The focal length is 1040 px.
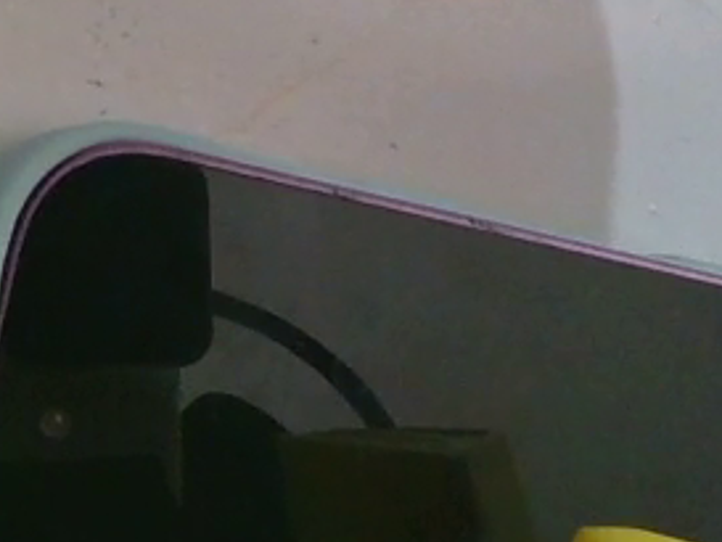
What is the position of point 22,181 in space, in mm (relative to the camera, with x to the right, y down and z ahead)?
(-33, -9, 99)

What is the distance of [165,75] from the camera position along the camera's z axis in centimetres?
11.8

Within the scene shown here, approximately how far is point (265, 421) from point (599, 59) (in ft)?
0.326

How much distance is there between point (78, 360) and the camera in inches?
3.99

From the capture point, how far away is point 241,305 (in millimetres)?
114

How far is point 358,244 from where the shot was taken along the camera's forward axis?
0.126m

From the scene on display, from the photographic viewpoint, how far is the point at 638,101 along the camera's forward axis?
0.632ft

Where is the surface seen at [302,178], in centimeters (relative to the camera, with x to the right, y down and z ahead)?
(-0.7, -1.2, 12.9)

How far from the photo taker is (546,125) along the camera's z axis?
0.173 meters

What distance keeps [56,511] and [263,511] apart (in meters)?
0.025

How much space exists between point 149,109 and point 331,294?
0.099 ft

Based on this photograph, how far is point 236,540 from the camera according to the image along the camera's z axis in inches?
4.49

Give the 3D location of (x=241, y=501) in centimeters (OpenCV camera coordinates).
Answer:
(-1.3, 2.5, 11.4)

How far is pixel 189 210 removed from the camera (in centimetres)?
11.0

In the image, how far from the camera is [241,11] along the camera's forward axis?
0.126 m

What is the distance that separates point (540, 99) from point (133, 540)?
0.100 metres
